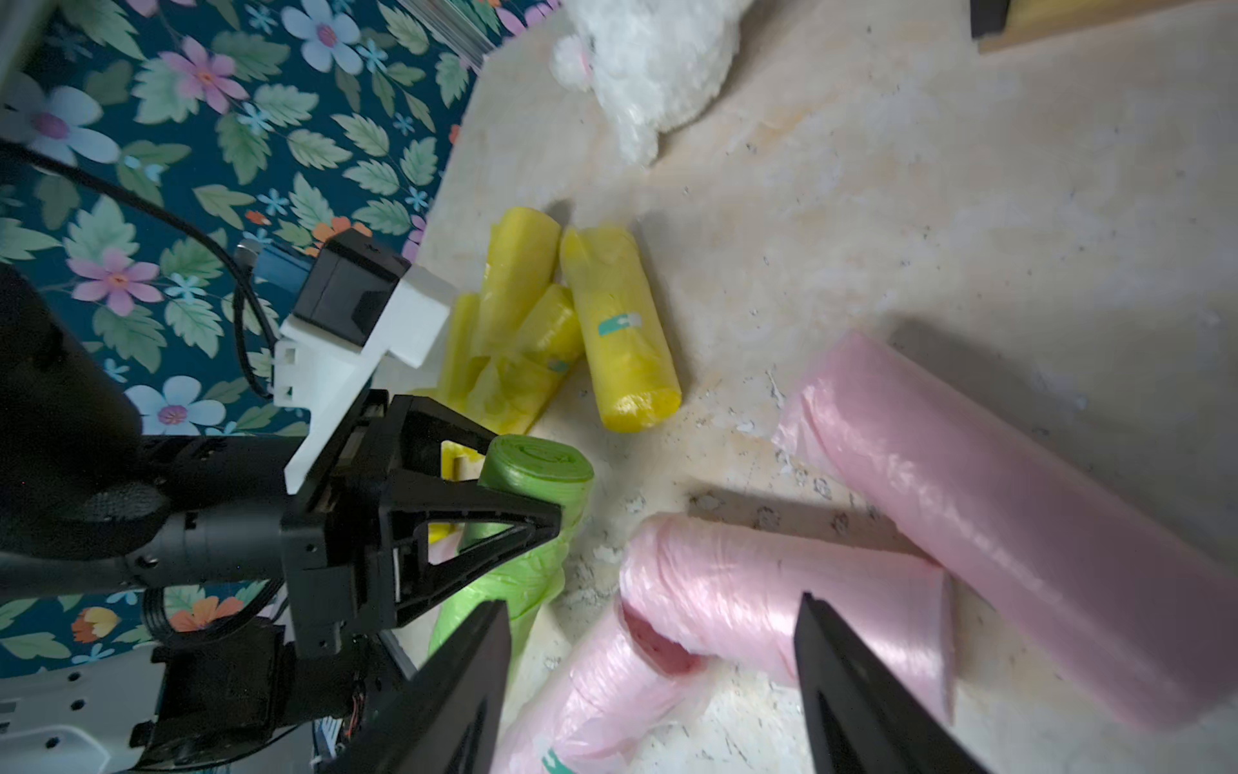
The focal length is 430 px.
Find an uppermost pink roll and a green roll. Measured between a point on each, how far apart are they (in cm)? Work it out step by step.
Uppermost pink roll: at (1102, 587), depth ≈ 12.0 cm
Green roll: at (539, 469), depth ≈ 20.4 cm
Difference across the image ≈ 17.6 cm
Depth difference = 20.4 − 12.0 = 8.4 cm
Straight-line distance = √(difference across the image² + depth difference²) = √(17.6² + 8.4²) = 19.5 cm
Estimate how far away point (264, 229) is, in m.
0.572
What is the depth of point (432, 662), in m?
0.071
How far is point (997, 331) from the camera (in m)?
0.186
